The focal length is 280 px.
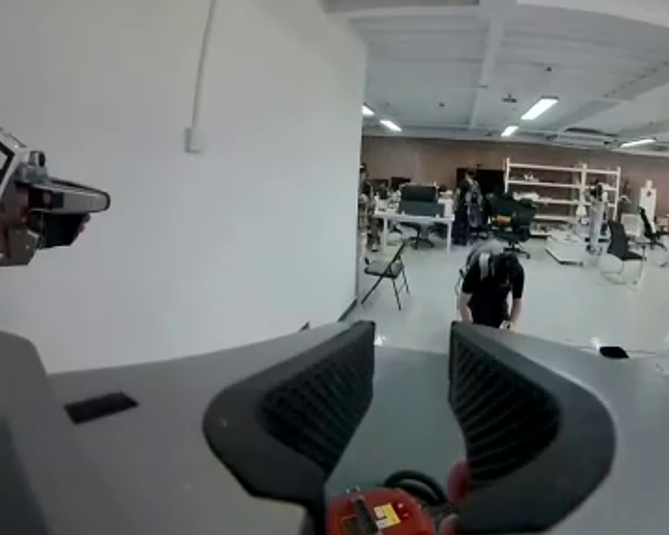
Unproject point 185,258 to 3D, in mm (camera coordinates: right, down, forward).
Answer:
(-627, -17, 1206)

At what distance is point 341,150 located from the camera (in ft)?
7.71

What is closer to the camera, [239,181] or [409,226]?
[239,181]

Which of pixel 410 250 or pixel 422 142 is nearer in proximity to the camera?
pixel 422 142

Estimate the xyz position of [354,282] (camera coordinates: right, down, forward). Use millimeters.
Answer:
(224, 170, 3252)

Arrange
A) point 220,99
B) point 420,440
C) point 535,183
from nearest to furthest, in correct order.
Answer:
1. point 220,99
2. point 420,440
3. point 535,183

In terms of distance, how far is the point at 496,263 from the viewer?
202.4cm

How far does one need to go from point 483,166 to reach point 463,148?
0.52 metres

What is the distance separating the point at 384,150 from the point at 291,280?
387.1 cm

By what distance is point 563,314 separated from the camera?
2.63 metres

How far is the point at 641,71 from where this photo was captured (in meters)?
1.32

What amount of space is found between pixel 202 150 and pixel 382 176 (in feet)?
14.47

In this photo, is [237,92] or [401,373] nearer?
[237,92]

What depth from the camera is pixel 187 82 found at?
957 mm

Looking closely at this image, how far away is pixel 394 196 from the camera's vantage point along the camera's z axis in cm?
489.9

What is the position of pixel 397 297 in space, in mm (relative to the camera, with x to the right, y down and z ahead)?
(713, 360, 3277)

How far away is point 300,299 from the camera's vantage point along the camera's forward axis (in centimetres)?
216.9

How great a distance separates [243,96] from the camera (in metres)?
1.24

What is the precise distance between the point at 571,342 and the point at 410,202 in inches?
127.58

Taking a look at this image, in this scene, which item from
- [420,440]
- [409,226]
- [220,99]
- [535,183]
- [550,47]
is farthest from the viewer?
[409,226]

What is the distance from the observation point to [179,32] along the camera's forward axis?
83.1 cm

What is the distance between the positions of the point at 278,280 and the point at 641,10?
9.776ft

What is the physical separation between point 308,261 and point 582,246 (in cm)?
490.0
